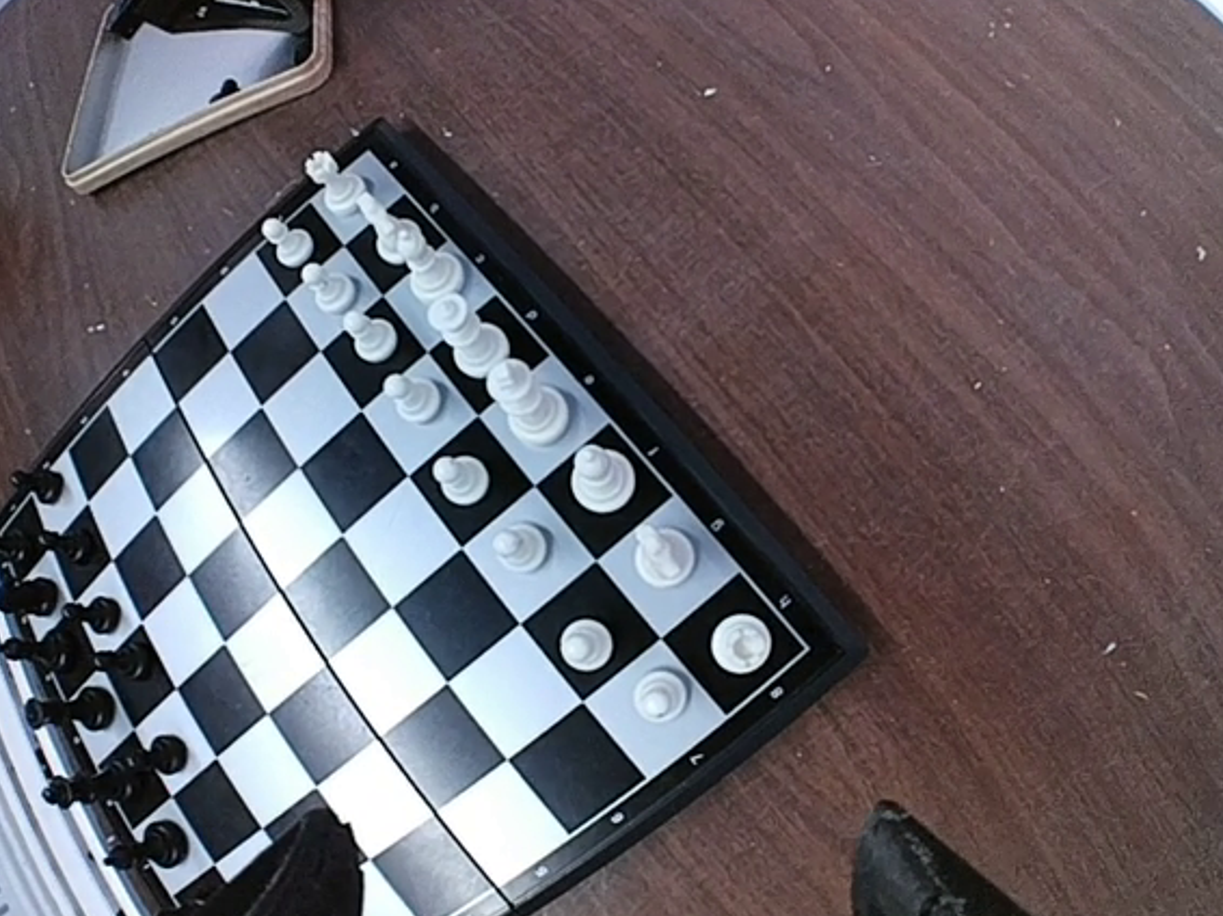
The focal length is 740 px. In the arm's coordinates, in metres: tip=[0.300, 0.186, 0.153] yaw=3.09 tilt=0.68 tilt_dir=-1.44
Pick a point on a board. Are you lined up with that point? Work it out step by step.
Board: at (359, 668)
Spot straight below the gripper: (659, 738)
Error right in the image ≈ -0.099 m
Error up in the image ≈ 0.020 m
Image right, in the arm's axes = (cos(yaw), sin(yaw)) = (cos(3.09), sin(3.09)) = (-0.999, 0.052)
Image up, in the arm's axes = (-sin(yaw), cos(yaw)) = (-0.052, -0.999)
Move = error right * image right + error up * image up = -0.099 * (-0.999, 0.052) + 0.020 * (-0.052, -0.999) = (0.098, -0.025) m
Target = tip + move = (0.300, 0.186) + (0.098, -0.025) = (0.398, 0.161) m
Length of the move = sqrt(0.098^2 + (-0.025)^2) = 0.101 m
Lined up (within 0.02 m)? 0.101 >= 0.02, so no
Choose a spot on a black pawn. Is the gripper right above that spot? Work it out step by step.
Black pawn: at (91, 707)
Spot straight below the gripper: (659, 738)
Error right in the image ≈ -0.224 m
Error up in the image ≈ -0.006 m (measured parallel to the ground, though from here the point appears above the landing spot)
Image right, in the arm's axes = (cos(yaw), sin(yaw)) = (cos(3.09), sin(3.09)) = (-0.999, 0.052)
Image up, in the arm's axes = (-sin(yaw), cos(yaw)) = (-0.052, -0.999)
Move = error right * image right + error up * image up = -0.224 * (-0.999, 0.052) + (-0.006) * (-0.052, -0.999) = (0.224, -0.006) m
Target = tip + move = (0.300, 0.186) + (0.224, -0.006) = (0.524, 0.180) m
Length of the move = sqrt(0.224^2 + (-0.006)^2) = 0.224 m
Lined up (within 0.02 m)? 0.224 >= 0.02, so no
